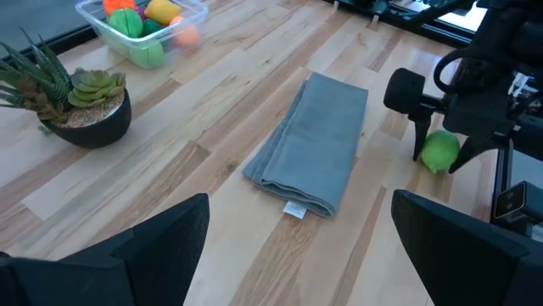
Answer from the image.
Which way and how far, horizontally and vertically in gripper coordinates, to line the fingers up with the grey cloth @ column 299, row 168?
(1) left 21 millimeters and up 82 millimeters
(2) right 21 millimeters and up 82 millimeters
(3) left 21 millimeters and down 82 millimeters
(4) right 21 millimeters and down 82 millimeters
4
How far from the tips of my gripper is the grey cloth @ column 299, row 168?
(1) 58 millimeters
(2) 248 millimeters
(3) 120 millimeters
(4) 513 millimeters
2
